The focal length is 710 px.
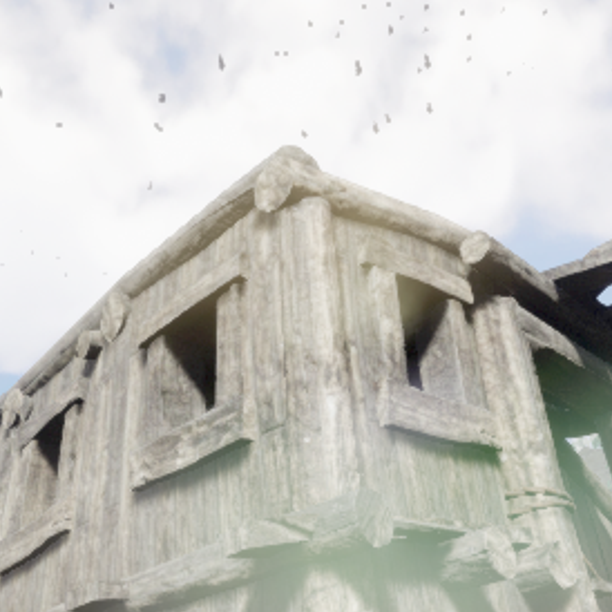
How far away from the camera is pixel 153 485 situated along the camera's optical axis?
5.18 m

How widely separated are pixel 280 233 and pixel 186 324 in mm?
1179

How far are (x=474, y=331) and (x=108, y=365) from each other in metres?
3.22

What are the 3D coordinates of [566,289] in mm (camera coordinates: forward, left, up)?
(6796, -2544, 145)

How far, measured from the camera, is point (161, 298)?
6107mm

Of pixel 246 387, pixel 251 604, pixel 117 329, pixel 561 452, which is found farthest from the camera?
pixel 561 452

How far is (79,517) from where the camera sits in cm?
588

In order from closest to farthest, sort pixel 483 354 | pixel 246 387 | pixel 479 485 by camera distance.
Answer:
pixel 246 387 → pixel 479 485 → pixel 483 354

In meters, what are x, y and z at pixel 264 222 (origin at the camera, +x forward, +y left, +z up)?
(5.28, 0.28, 0.58)

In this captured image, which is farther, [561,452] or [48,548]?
[561,452]

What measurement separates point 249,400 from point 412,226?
224 cm

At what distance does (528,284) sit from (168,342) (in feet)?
10.5

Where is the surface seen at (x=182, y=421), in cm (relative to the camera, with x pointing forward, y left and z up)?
(545, 92, -89)

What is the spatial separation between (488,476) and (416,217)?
7.29 ft

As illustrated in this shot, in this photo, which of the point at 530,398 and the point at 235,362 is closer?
the point at 235,362

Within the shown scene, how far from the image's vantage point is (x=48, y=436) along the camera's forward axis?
7130 millimetres

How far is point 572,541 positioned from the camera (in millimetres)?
5034

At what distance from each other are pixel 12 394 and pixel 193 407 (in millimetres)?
3234

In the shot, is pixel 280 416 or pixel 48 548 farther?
pixel 48 548

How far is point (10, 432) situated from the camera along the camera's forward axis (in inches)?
306

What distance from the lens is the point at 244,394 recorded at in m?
4.57

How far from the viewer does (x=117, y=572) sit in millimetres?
5128

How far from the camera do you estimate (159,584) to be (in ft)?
14.6
